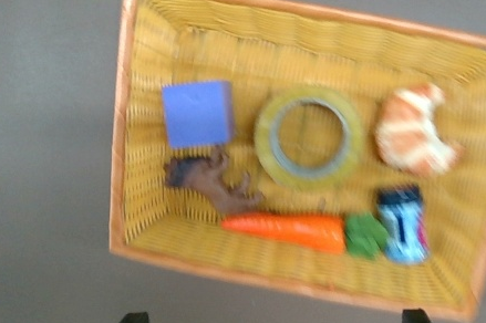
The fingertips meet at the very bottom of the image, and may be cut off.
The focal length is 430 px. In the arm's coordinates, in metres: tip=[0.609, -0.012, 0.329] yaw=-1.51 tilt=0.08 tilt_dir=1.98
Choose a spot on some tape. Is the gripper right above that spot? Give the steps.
Tape: pixel (287, 173)
Where the gripper would land: (313, 178)
Offset right in the picture ≈ -0.028 m
Offset up in the picture ≈ 0.006 m
Picture right, in the arm's axes = (cos(yaw), sin(yaw)) = (cos(-1.51), sin(-1.51)) = (0.061, -0.998)
Picture up, in the arm's axes = (-sin(yaw), cos(yaw)) = (0.998, 0.061)
Move = offset right · picture right + offset up · picture up = -0.028 · (0.061, -0.998) + 0.006 · (0.998, 0.061) = (0.004, 0.028) m
Target = tip + move = (0.609, -0.012) + (0.004, 0.028) = (0.613, 0.016) m
Length of the move = √(0.004² + 0.028²) = 0.028 m
Lined up (within 0.02 m)? 0.028 ≥ 0.02, so no
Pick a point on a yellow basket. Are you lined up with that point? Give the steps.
Yellow basket: pixel (186, 32)
Where the gripper would land: (313, 178)
Offset right in the picture ≈ -0.133 m
Offset up in the picture ≈ 0.154 m
Picture right, in the arm's axes = (cos(yaw), sin(yaw)) = (cos(-1.51), sin(-1.51)) = (0.061, -0.998)
Picture up, in the arm's axes = (-sin(yaw), cos(yaw)) = (0.998, 0.061)
Move = offset right · picture right + offset up · picture up = -0.133 · (0.061, -0.998) + 0.154 · (0.998, 0.061) = (0.146, 0.142) m
Target = tip + move = (0.609, -0.012) + (0.146, 0.142) = (0.755, 0.130) m
Length of the move = √(0.146² + 0.142²) = 0.204 m
Lined up (within 0.02 m)? 0.204 ≥ 0.02, so no
